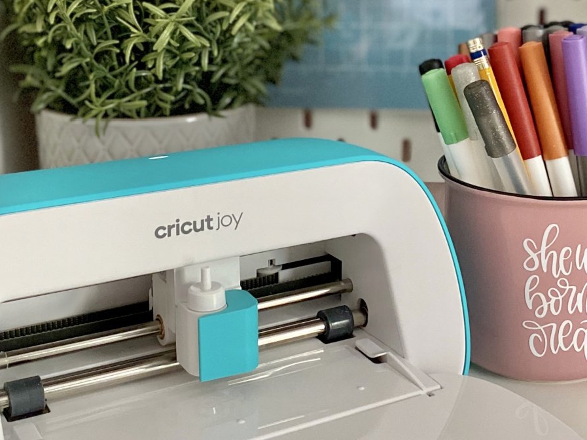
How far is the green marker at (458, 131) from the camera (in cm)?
63.1
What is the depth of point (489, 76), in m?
0.623
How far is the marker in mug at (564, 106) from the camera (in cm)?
62.5
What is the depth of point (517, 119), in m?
0.612
